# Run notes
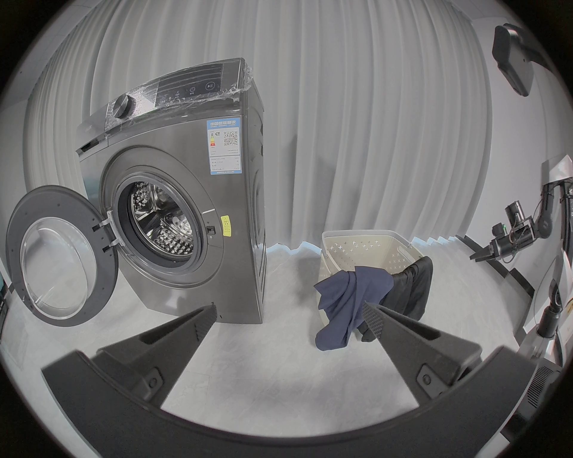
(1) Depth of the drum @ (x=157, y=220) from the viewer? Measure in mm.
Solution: 623 mm
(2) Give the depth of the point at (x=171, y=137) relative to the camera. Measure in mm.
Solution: 250 mm
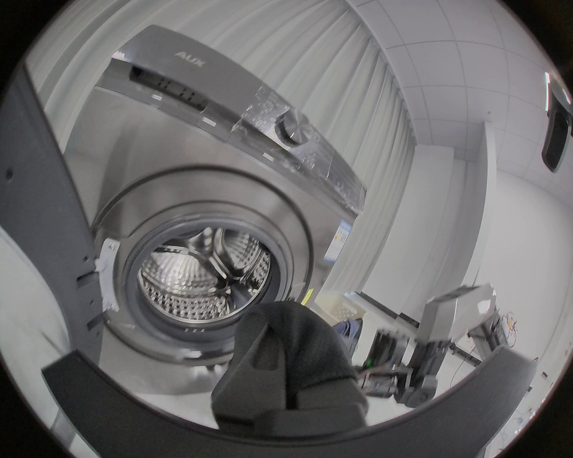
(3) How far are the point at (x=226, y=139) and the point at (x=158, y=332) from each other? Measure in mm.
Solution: 379 mm
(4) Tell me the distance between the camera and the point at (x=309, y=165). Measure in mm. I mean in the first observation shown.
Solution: 866 mm
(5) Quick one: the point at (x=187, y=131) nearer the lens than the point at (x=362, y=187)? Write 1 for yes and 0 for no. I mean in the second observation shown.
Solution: 1
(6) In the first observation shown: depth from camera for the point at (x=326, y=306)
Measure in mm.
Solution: 438 mm
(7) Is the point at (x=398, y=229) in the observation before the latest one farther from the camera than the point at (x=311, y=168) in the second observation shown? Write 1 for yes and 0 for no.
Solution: 1
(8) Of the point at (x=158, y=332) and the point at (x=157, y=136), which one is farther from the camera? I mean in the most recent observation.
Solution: the point at (x=158, y=332)
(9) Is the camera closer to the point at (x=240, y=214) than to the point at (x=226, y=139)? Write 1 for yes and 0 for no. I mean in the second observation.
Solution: 0
